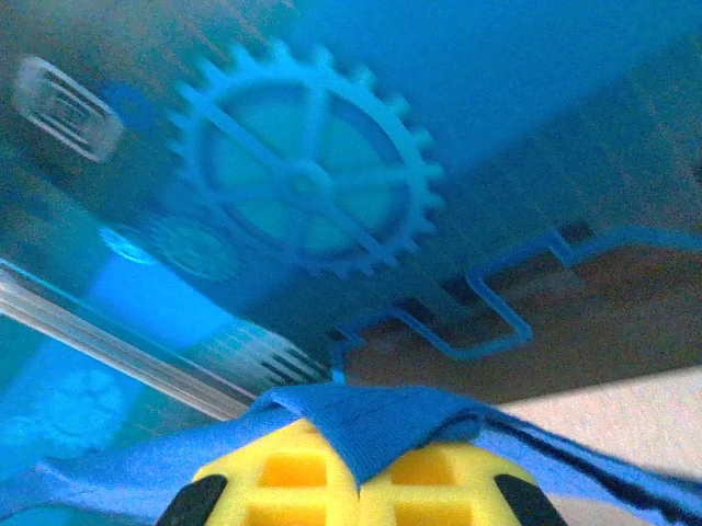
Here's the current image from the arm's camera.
Who is nearer to the camera, the spot at pixel (295, 384) or the spot at pixel (391, 113)?
1. the spot at pixel (391, 113)
2. the spot at pixel (295, 384)
-> 1.
the depth at the spot at pixel (645, 56)?
1. 0.090 m
2. 0.050 m
3. 0.290 m
4. 0.161 m
-> 3.
Find the real distance, not the image one, between the spot at pixel (295, 384) and the spot at pixel (410, 37).
1. 1.312 m
2. 0.646 m
-> 2.
Out of the spot at pixel (218, 139) and the spot at pixel (438, 80), which one is the farther away?
1. the spot at pixel (438, 80)
2. the spot at pixel (218, 139)
-> 2.
What distance is there between the spot at pixel (191, 343) and the spot at pixel (218, 139)?
1. 0.471 m
2. 0.816 m
-> 1.
How far does the camera sit from the spot at pixel (410, 37)?
1. 0.313 m
2. 0.551 m
-> 1.
